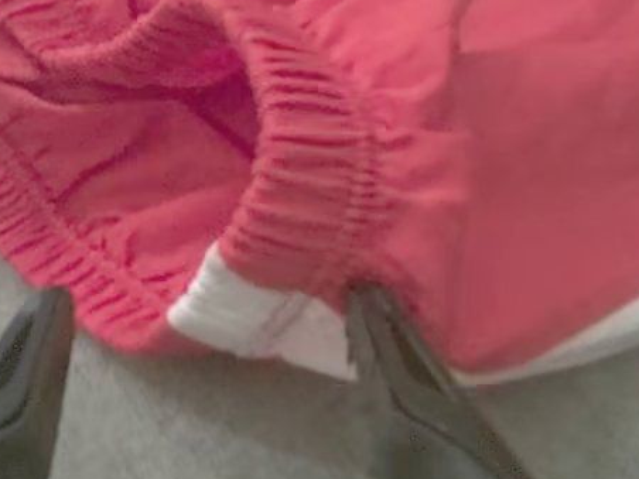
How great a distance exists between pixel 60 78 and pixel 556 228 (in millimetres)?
105

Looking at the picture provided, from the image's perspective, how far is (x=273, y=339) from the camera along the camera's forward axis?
0.376 ft

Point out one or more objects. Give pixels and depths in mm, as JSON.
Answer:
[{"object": "elastic waistband", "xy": [304, 174], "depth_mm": 102}]

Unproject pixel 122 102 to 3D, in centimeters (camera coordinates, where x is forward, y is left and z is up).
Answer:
(14.7, 4.3, 3.0)

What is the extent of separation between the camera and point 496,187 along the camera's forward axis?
0.140m

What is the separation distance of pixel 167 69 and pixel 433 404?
0.087 meters

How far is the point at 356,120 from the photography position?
109 mm

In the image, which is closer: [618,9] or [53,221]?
[53,221]

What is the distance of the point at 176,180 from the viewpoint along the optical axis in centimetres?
15.0

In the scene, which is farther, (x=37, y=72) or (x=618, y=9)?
(x=618, y=9)

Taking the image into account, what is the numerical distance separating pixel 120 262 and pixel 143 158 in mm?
26

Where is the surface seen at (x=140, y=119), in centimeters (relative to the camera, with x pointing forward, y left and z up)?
(15.0, 4.0, 2.7)

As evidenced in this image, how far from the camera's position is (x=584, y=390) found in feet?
0.450

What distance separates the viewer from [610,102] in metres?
0.149

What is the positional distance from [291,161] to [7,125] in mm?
75

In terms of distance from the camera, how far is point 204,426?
0.126 metres

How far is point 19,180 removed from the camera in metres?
0.141
